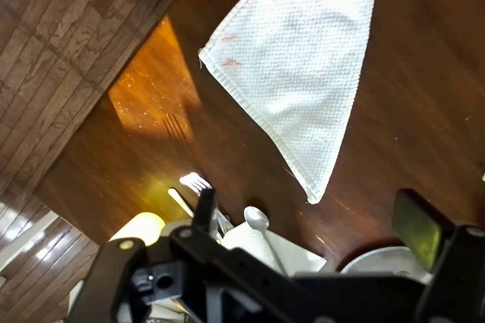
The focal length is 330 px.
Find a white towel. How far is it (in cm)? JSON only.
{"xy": [281, 54], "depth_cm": 40.4}
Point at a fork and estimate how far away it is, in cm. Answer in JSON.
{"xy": [191, 180], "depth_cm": 50.6}
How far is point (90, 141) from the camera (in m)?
0.502
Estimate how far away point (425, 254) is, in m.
0.133
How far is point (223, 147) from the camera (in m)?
0.476
